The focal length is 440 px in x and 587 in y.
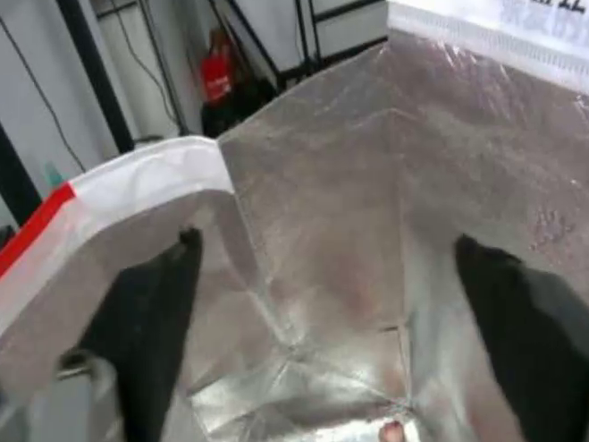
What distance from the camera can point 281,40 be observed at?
291.3 cm

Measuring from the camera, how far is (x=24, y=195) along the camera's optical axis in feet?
2.638

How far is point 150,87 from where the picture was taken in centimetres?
179.8

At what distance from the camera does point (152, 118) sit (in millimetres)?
1858

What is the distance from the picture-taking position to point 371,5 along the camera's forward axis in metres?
2.867

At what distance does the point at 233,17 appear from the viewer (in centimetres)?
271.2

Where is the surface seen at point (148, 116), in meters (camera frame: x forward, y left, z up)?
(1.851, 0.611, 0.327)

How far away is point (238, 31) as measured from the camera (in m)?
2.770

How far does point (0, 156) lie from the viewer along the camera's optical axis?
0.760 metres

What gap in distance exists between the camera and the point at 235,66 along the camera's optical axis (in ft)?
9.203
